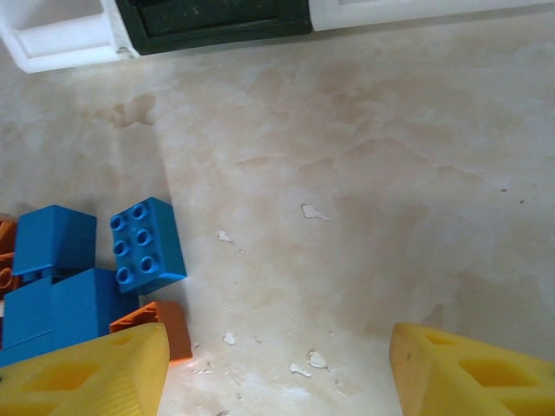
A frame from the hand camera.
(1) Where does the blue brick at column 28, row 307 sit, left or right, with respect to the gripper?
Solution: Left.
(2) distance gripper fingertips→the blue lego at column 147, row 247?
Solution: About 11.9 cm.
